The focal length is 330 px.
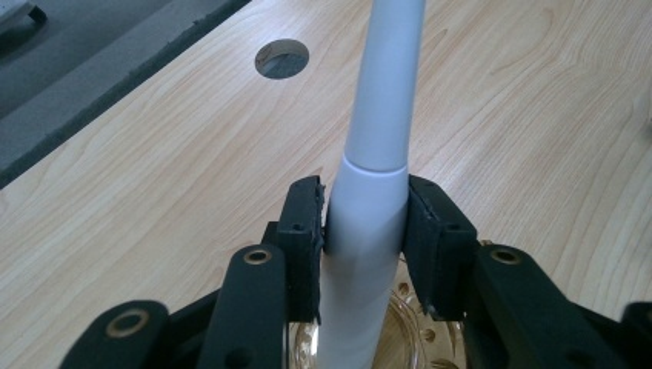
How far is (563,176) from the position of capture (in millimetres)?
225

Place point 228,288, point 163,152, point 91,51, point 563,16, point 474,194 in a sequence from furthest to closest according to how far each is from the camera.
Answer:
1. point 91,51
2. point 563,16
3. point 163,152
4. point 474,194
5. point 228,288

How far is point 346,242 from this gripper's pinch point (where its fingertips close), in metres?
0.023

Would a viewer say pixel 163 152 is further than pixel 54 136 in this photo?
No

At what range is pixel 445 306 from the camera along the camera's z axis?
0.079 meters

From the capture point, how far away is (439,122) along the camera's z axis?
25.3 centimetres

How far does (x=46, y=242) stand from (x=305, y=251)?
0.837 feet

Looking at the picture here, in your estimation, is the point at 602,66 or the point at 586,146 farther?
the point at 602,66

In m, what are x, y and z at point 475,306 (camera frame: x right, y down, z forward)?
(0.032, 0.026, 0.071)

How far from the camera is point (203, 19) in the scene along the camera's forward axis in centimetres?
125.5

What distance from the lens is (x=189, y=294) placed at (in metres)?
0.211

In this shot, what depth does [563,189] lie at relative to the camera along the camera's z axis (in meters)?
0.220

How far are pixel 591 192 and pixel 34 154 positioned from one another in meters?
1.364

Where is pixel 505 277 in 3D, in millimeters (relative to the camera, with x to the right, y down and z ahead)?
(34, 18, 63)

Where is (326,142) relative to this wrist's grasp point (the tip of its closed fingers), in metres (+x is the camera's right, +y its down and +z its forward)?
(-0.009, -0.040, 0.141)

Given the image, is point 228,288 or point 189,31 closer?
point 228,288

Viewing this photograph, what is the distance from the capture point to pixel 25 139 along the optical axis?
3.495 ft

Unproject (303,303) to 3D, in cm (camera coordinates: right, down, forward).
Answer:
(-0.5, 2.8, 7.9)

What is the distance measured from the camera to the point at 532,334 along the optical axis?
0.050m

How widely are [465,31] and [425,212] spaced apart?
0.273 meters

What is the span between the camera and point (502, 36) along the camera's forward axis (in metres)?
0.288

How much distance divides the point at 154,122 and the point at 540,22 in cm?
34.5

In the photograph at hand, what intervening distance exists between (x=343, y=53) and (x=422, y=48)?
68 mm

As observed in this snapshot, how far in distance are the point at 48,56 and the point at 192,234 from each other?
146.8 centimetres

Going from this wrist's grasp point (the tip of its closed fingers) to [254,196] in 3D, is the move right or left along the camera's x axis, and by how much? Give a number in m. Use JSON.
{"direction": "left", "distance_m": 0.061}

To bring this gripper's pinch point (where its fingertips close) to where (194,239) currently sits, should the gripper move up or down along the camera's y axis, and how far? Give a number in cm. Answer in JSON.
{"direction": "down", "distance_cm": 3.0}

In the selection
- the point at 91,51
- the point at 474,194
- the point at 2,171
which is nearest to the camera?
the point at 474,194
